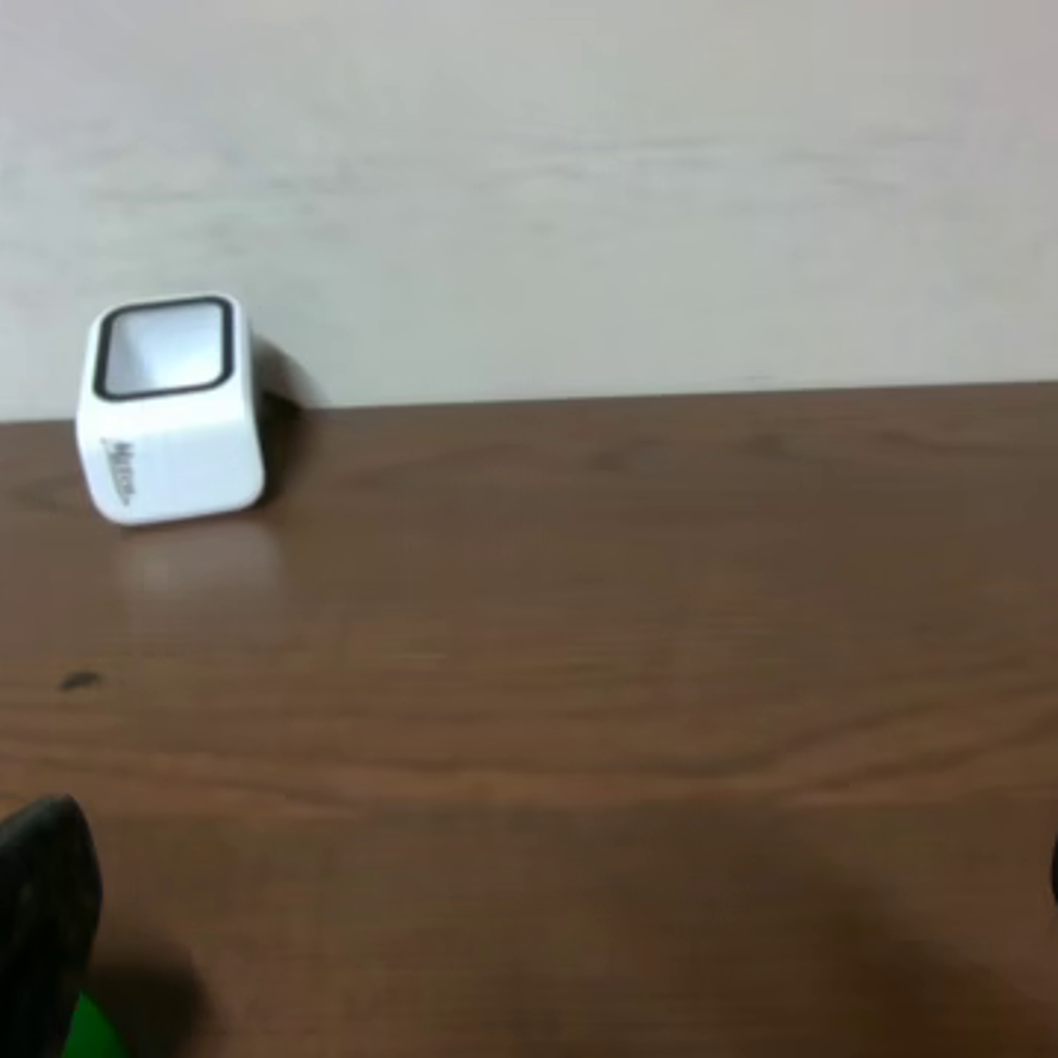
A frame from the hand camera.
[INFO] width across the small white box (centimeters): 8.6
